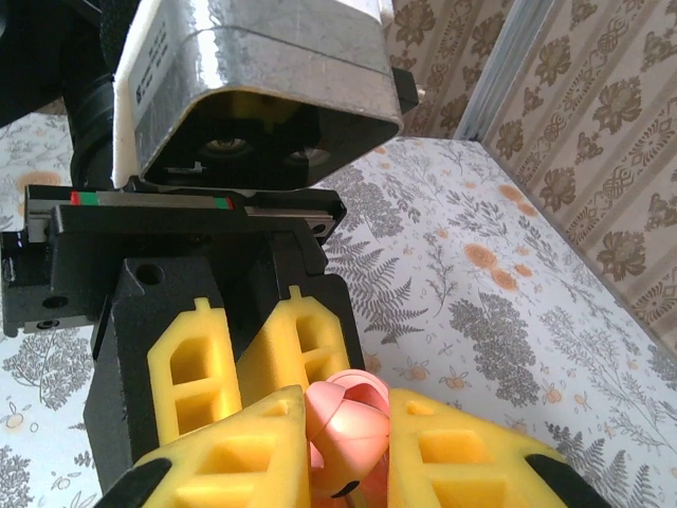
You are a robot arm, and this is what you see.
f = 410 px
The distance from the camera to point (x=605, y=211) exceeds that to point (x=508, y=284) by three inches.
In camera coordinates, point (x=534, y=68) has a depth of twenty-six inches.
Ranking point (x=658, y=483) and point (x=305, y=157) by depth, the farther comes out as point (x=658, y=483).
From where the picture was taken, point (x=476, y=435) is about three inches away.
